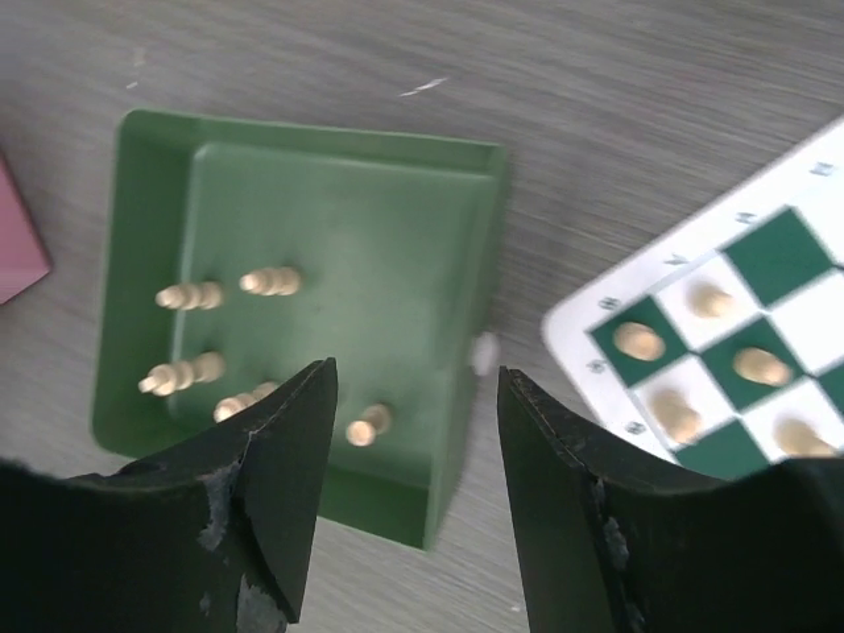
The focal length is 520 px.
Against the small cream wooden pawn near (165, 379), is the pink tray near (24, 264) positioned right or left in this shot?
Left.

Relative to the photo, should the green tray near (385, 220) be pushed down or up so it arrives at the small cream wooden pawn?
Down.

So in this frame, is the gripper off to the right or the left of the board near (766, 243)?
Left.

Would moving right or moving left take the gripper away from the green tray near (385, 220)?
Right.

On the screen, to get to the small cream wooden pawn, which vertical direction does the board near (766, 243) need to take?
Down.

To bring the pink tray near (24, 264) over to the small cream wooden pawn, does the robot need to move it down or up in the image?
Down.

